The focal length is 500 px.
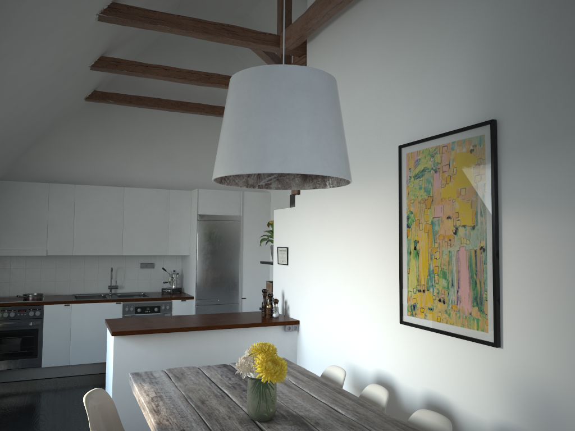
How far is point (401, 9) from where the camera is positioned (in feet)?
11.2

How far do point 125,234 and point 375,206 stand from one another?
4.09 m

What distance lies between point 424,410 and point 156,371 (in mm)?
1743

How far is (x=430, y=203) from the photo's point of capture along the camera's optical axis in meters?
3.03

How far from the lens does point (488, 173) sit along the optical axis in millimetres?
2621

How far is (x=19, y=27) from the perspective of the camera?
9.99 feet

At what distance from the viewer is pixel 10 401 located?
508 cm

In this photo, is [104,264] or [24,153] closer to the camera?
[24,153]

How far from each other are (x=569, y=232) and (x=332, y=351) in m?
2.34

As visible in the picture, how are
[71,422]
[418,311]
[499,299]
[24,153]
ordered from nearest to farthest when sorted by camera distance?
1. [499,299]
2. [418,311]
3. [71,422]
4. [24,153]

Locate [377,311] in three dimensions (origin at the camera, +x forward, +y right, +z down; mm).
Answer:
(3559, 640, 684)

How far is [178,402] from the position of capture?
8.78ft

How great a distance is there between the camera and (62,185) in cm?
631

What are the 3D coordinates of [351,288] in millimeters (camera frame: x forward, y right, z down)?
(3878, 501, 566)

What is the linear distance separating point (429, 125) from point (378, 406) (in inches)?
67.7

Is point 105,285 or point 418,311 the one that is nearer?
point 418,311

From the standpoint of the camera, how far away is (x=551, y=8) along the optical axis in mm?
2344

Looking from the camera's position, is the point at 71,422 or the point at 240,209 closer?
the point at 71,422

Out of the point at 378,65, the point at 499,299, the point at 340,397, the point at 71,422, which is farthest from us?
the point at 71,422

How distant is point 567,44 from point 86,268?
20.5ft

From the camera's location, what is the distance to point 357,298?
12.4 ft

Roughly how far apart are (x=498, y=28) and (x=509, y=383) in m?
1.83

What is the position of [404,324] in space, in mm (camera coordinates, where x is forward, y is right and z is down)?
(3225, 758, 704)
